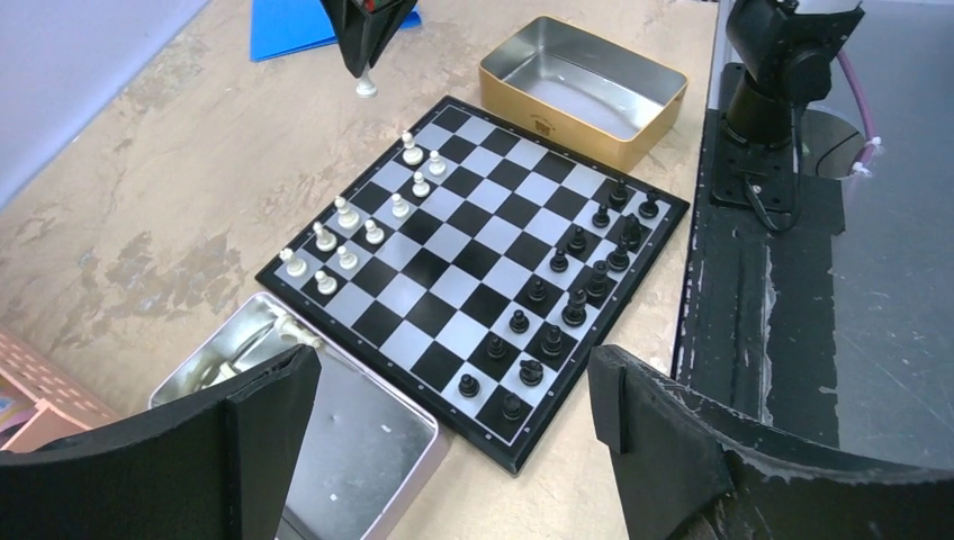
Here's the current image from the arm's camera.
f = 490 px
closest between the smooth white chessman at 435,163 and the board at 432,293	board
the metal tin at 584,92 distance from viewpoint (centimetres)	54
